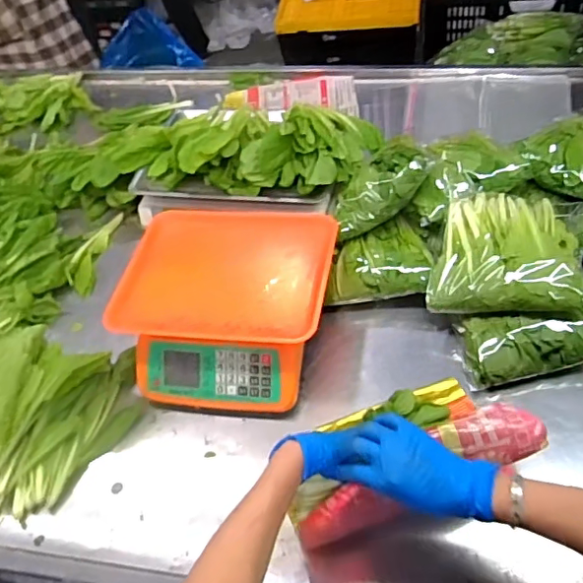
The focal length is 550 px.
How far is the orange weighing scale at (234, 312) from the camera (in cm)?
80.9
